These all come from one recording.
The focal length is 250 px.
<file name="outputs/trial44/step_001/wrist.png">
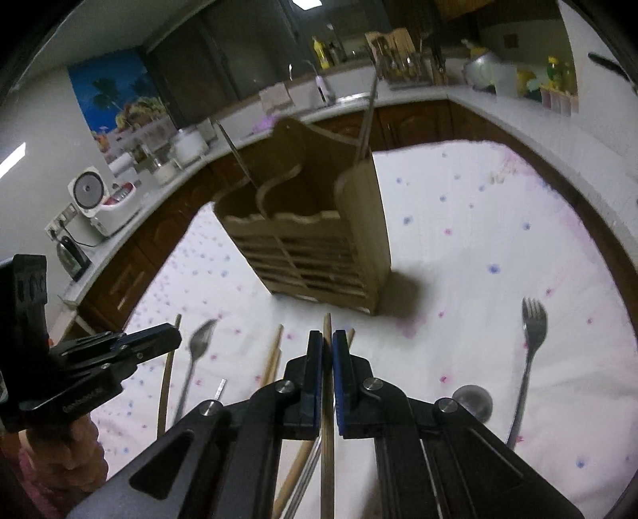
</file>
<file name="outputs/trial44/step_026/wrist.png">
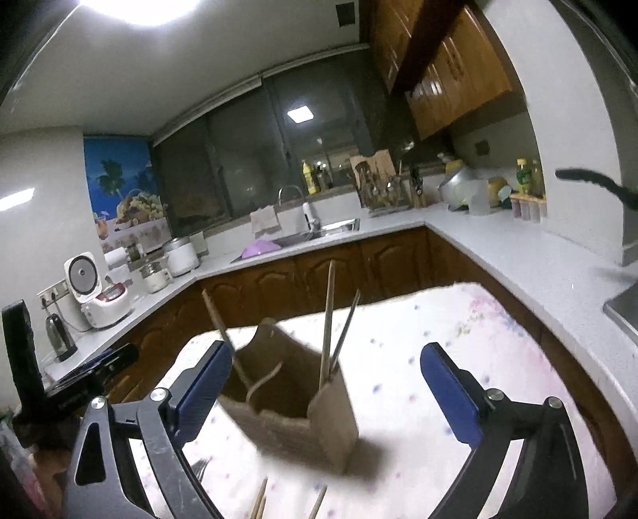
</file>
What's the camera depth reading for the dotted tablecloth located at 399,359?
38.7cm
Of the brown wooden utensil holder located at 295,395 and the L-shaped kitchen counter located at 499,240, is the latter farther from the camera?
yes
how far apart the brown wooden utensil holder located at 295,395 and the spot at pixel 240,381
7.4cm
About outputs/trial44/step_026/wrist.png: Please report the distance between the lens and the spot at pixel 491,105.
60.0cm
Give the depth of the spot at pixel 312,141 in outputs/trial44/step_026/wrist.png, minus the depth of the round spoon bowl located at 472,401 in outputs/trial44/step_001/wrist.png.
160.0cm
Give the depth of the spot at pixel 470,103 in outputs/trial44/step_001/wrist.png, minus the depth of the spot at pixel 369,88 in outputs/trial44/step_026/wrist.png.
-93.6cm
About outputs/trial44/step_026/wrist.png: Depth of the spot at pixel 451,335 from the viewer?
39.4cm
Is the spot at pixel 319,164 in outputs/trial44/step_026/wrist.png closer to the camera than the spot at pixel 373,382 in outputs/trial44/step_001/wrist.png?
no
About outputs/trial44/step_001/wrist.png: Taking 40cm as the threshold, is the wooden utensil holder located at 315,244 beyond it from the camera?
no
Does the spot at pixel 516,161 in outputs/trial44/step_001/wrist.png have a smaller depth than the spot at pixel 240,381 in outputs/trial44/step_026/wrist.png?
no
